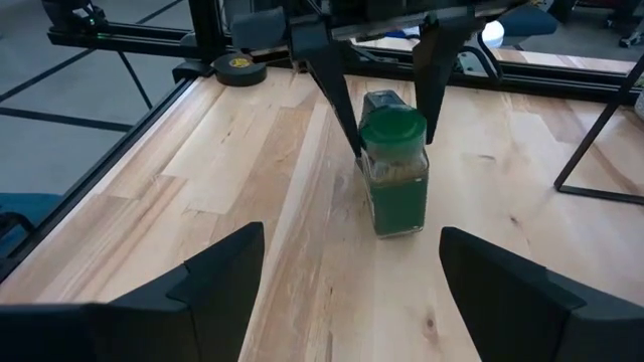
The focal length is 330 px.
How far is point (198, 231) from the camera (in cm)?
28.0
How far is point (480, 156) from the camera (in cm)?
37.6
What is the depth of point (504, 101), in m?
0.476
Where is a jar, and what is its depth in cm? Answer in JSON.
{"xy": [394, 176], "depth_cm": 23.0}
